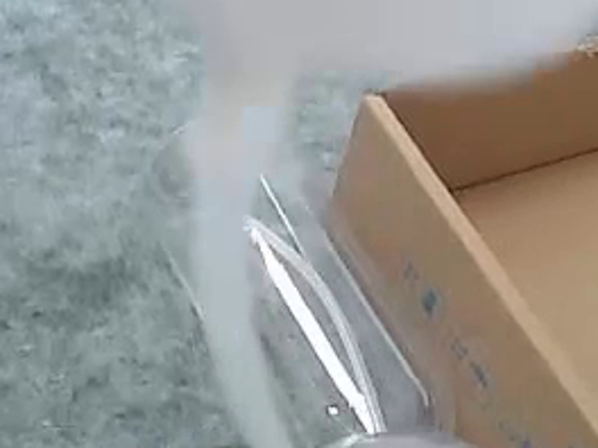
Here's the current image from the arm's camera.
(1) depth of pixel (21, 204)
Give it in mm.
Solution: 282 millimetres.
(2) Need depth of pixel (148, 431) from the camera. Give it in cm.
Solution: 25.5 centimetres.
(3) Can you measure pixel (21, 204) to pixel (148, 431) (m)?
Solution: 0.072 metres.
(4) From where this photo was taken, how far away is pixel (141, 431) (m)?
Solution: 0.255 metres.
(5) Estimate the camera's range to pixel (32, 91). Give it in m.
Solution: 0.304 metres.
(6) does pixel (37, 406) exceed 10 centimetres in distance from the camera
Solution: Yes.
